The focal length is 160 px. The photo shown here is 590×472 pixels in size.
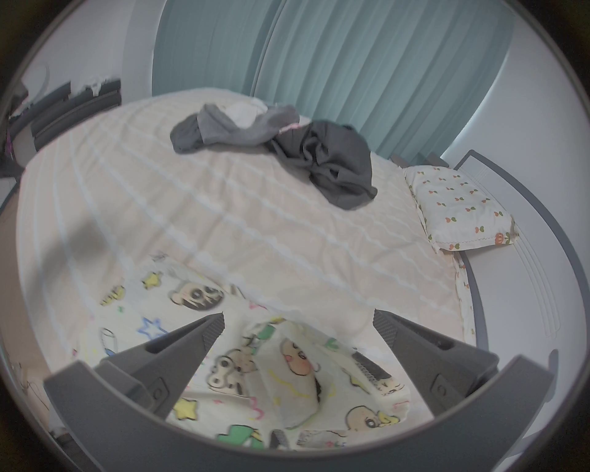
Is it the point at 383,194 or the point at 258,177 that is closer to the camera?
the point at 258,177

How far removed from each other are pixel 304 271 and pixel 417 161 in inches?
60.77

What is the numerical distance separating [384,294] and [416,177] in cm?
79.4

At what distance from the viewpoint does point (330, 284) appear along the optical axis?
0.235 meters

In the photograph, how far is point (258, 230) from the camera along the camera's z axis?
25.2 cm

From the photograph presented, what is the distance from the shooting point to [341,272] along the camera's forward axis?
253 millimetres

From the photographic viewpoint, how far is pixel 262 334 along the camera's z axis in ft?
0.422

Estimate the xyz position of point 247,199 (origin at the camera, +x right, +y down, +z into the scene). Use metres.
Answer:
(-0.088, -0.069, 0.287)

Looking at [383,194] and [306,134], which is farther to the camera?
[383,194]

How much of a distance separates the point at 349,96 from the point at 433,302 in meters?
1.357

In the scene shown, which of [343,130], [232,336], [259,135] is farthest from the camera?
[259,135]

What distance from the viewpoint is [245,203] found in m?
0.279

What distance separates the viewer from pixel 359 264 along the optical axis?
0.915 feet

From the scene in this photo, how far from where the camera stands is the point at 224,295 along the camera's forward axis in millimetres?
132

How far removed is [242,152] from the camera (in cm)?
38.9

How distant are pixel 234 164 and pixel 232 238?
0.697 feet

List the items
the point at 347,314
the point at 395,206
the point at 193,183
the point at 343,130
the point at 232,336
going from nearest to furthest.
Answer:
the point at 232,336, the point at 347,314, the point at 193,183, the point at 343,130, the point at 395,206

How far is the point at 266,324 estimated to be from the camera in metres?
0.135

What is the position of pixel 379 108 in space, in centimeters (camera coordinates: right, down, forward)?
(63.3, -95.8, 90.3)

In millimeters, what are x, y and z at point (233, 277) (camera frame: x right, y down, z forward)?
(-79, 54, 195)

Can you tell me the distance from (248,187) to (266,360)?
0.290 metres

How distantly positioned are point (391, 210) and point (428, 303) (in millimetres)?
301

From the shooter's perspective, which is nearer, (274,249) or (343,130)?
(274,249)
